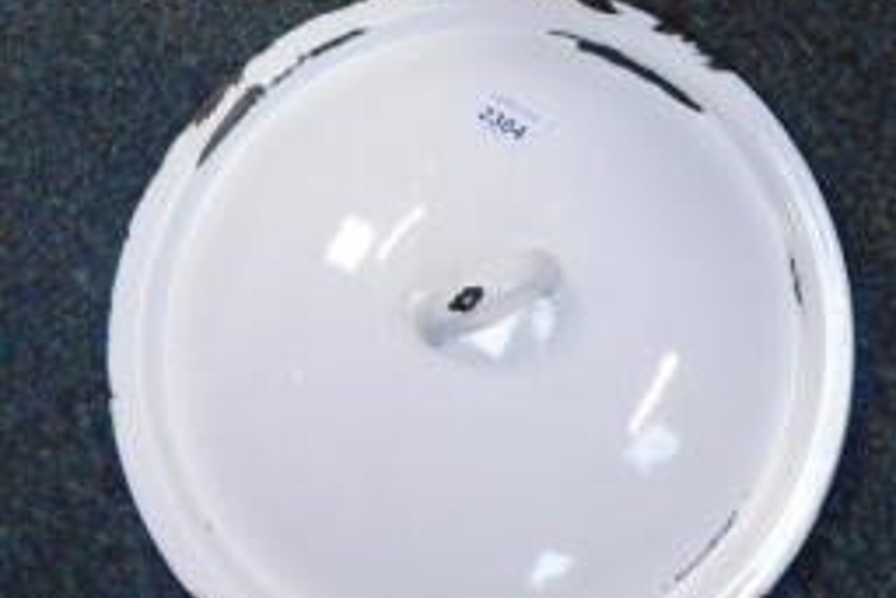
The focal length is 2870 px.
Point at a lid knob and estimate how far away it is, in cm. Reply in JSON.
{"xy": [495, 309], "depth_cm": 118.0}
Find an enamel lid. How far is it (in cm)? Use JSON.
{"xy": [481, 354], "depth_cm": 118.7}
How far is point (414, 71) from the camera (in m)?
1.25
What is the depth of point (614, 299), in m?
1.20
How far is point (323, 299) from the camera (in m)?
1.20
